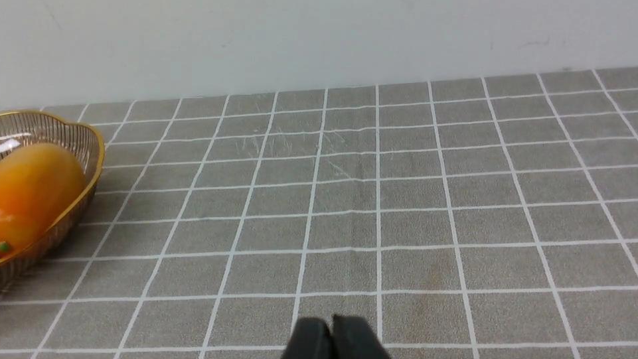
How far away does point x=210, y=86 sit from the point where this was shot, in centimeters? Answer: The camera is 58.9 cm from point x=210, y=86.
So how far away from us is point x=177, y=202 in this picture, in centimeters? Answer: It's roughly 44.5 cm from the lens.
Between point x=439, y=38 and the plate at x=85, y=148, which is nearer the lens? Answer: The plate at x=85, y=148 is in front.
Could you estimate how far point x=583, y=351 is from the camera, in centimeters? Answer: Roughly 30.0 cm.
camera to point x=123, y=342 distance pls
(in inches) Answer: I'd estimate 13.2 in.
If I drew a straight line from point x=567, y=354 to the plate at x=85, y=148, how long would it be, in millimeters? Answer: Straight line: 359 mm.
